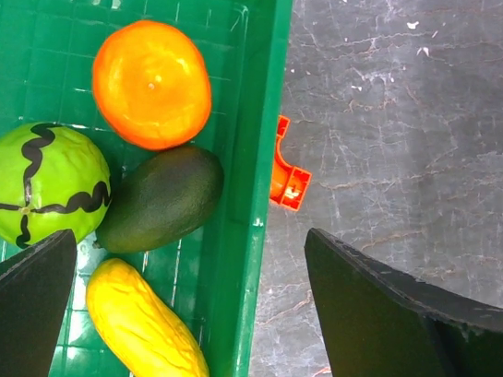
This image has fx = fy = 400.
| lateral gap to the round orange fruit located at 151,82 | left 0.025 m |
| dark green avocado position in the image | 160,198 |
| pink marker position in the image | pink marker not found |
